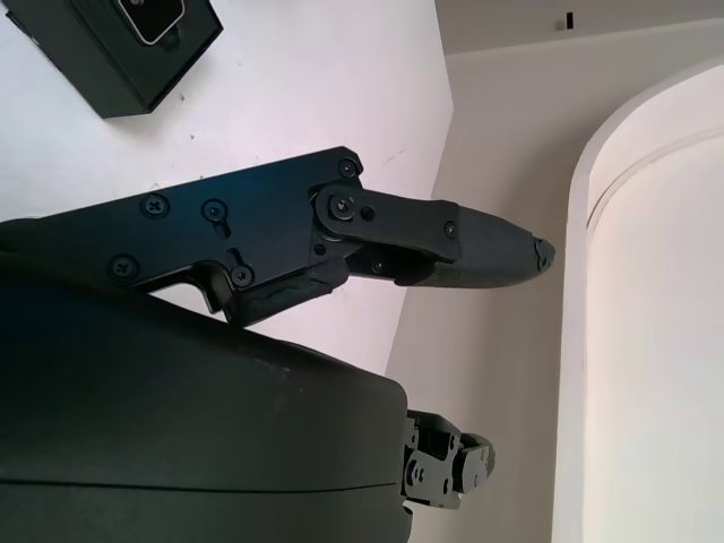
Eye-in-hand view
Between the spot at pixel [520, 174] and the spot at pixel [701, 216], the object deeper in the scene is the spot at pixel [520, 174].
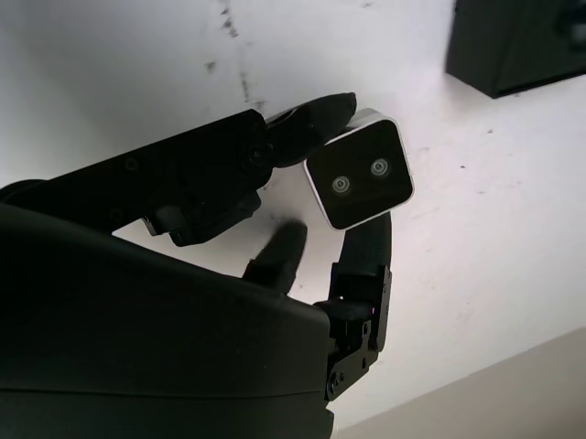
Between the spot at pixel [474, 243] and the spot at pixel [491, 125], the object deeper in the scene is the spot at pixel [474, 243].
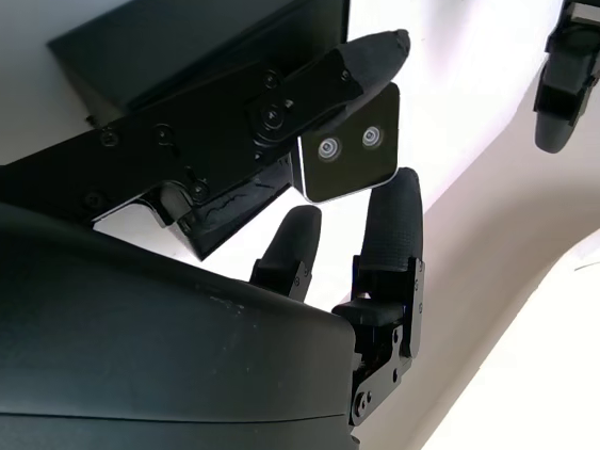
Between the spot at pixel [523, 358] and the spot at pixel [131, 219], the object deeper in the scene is the spot at pixel [523, 358].
